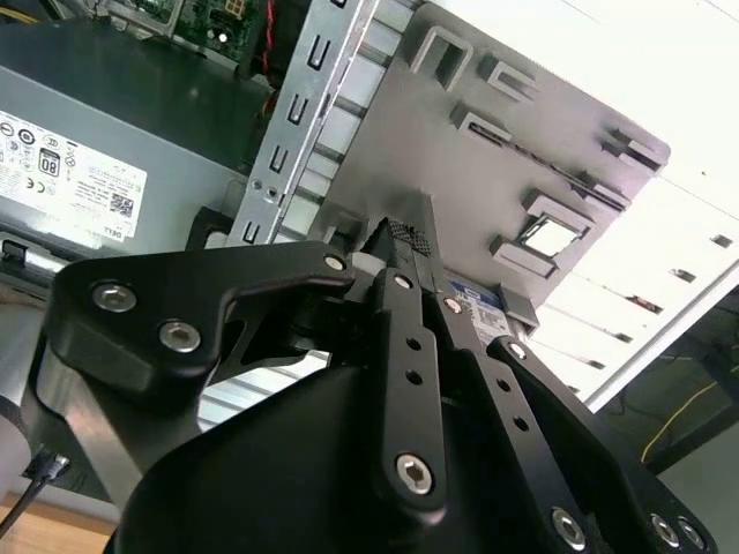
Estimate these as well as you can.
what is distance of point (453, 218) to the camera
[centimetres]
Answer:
37.7 cm.
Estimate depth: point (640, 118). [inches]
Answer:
13.2 in.
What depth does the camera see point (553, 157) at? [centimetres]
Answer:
34.6 cm.
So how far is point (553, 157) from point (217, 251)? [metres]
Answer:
0.317 m.
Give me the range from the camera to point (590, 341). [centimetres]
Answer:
45.0 cm.
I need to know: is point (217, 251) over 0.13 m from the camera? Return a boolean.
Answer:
False
